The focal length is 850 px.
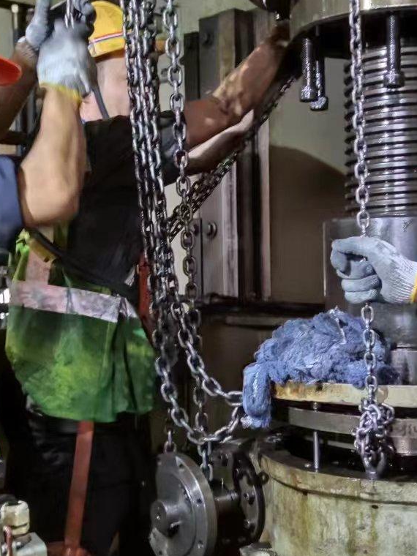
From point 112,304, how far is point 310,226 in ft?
3.95

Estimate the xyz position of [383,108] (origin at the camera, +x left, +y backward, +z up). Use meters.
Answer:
(-0.42, -2.04, 0.41)

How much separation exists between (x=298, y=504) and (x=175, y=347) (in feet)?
1.79

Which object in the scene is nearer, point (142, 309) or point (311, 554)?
point (311, 554)

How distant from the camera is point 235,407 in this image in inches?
85.4

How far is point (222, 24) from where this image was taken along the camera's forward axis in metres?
3.30

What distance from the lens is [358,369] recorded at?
1.89 m

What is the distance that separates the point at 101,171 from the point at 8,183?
77 centimetres

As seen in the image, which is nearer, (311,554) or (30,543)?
(30,543)

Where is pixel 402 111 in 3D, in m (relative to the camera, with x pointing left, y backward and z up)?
(-0.47, -2.03, 0.40)

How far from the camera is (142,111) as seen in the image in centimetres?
199

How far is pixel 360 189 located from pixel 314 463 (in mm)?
664

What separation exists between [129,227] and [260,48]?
685 mm

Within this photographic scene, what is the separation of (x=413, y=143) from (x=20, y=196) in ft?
3.09

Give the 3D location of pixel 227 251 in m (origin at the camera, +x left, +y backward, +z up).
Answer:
(-0.07, -3.29, 0.10)

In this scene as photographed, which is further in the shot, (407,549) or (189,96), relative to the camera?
(189,96)

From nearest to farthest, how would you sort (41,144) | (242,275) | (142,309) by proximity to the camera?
(41,144)
(142,309)
(242,275)

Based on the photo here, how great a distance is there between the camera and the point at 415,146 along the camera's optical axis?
204cm

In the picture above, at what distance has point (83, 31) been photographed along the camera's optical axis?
2016mm

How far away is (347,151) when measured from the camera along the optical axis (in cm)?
230

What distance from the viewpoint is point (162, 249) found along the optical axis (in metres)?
2.15

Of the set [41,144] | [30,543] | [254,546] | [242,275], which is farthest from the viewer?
[242,275]

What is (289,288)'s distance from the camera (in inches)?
133
